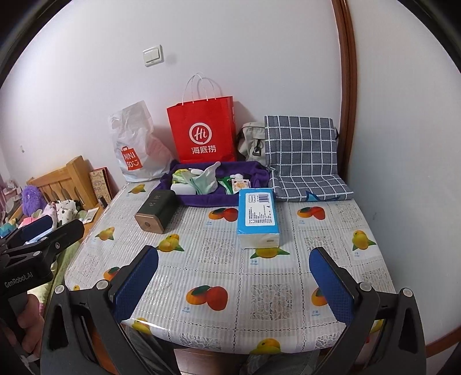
When carrying the grey checked cushion at (x=300, y=145) past obstacles, does the arm need more clearance than with the blue tissue pack at (x=258, y=231)? Yes.
Suppose a life-size photo of the grey checked cushion at (x=300, y=145) is scaled to the real-world size of the blue tissue pack at (x=258, y=231). Does it get enlarged? No.
